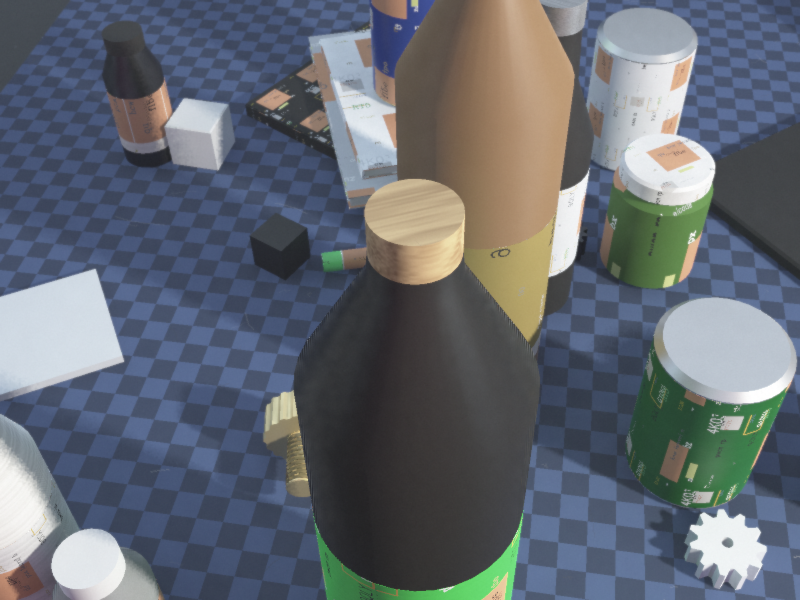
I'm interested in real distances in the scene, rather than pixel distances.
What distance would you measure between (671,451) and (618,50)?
0.32m

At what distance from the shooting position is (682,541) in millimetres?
555

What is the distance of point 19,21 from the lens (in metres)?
2.17

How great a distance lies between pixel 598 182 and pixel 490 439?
19.41 inches

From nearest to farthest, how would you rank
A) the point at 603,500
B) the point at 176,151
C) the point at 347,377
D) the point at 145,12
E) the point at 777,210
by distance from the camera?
the point at 347,377 → the point at 603,500 → the point at 777,210 → the point at 176,151 → the point at 145,12

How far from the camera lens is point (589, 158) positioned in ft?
1.95

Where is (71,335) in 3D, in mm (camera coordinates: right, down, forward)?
(-226, 24, 664)

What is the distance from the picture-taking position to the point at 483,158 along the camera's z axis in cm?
45.7

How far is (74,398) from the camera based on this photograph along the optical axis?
635 millimetres

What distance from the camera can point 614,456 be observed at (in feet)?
1.96

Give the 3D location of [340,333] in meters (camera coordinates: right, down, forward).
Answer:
(-0.019, 0.011, 0.315)

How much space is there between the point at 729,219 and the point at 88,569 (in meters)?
0.52

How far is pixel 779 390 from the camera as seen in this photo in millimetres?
495

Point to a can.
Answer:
(707,400)

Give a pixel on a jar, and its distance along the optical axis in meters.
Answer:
(657, 210), 0.635 meters

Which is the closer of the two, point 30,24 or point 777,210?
point 777,210

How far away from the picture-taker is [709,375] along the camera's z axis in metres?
0.50

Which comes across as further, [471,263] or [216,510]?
[216,510]

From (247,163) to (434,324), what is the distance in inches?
20.92
